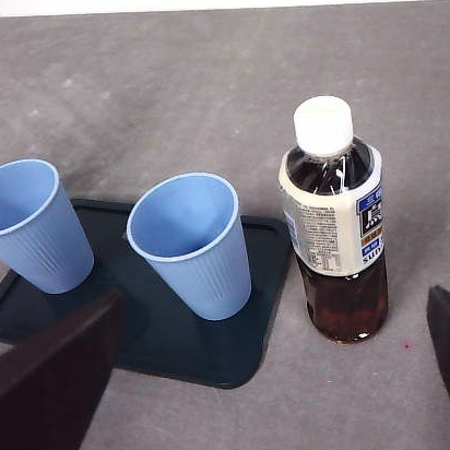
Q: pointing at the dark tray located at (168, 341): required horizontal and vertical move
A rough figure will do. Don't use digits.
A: Three inches left, eight inches down.
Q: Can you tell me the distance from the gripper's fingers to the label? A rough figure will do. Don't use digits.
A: Six inches.
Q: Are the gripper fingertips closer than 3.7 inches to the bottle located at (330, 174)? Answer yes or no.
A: No.
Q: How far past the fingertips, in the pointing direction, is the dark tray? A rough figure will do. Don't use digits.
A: Nine inches.
